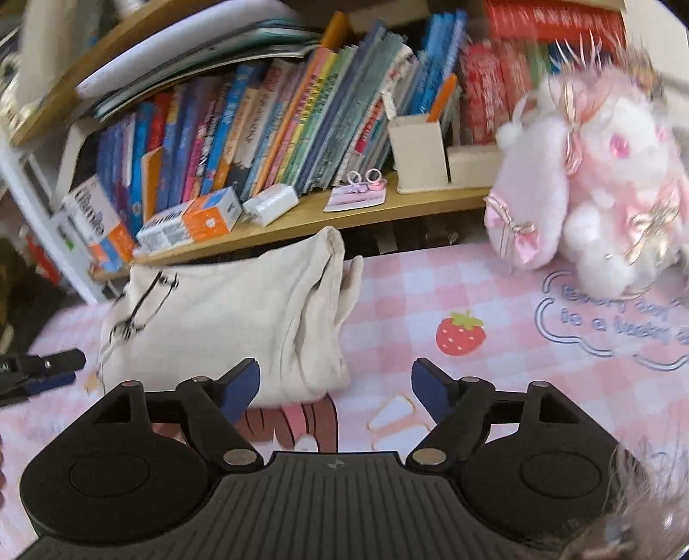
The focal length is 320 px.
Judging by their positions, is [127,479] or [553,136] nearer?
[127,479]

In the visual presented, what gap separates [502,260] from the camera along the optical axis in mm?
263

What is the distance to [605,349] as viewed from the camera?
0.166 metres

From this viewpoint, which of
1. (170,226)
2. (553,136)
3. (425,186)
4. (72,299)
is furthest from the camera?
(72,299)

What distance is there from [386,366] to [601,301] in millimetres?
187

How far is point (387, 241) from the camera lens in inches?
13.22

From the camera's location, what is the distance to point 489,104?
266 mm

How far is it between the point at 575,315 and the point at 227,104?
1.299ft

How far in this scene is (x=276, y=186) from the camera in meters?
0.364

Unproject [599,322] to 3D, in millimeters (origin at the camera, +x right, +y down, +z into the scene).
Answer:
(204, 28, 183)

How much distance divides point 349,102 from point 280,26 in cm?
11.3

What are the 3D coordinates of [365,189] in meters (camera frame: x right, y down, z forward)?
(0.035, -0.107, 0.340)

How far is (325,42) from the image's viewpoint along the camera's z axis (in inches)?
10.38

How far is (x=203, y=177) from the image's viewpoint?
0.376 metres

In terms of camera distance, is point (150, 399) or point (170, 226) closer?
point (150, 399)

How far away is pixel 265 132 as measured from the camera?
34.0 cm

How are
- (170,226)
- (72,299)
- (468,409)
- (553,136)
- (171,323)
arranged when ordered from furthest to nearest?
(72,299), (170,226), (171,323), (553,136), (468,409)

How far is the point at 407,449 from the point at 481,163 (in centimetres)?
26.7

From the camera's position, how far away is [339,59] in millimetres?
274

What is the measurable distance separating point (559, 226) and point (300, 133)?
0.924 ft

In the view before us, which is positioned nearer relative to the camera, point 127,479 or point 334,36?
point 127,479

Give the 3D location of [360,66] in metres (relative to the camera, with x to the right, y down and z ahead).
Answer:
(0.028, -0.227, 0.275)

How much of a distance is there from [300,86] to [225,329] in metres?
0.262
